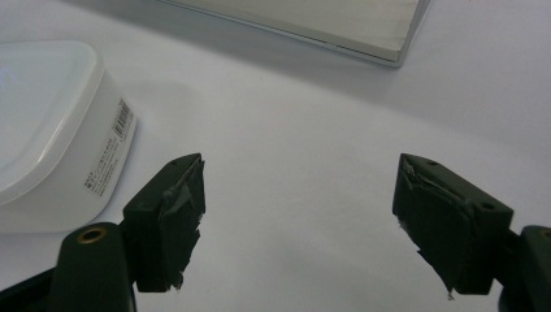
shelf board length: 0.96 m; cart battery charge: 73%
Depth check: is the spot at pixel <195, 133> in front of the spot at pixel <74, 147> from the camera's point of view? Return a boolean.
false

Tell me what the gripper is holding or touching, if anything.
The gripper isn't holding anything; its jaws are open and empty.

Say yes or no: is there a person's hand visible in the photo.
No, there is no person's hand visible in the photo.

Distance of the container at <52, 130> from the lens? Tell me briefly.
From where the picture was taken, the container at <52, 130> is about 143 millimetres away.

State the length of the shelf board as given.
The shelf board's length is given as 0.96 m.

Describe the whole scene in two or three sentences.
A black two-fingered gripper with worn, ragged pads is open above a plain white surface. On the left is a white, rounded box with a translucent lid and a label with a barcode on its side. At the top, part of a flat, pale object with a clear or silvery edge is visible.

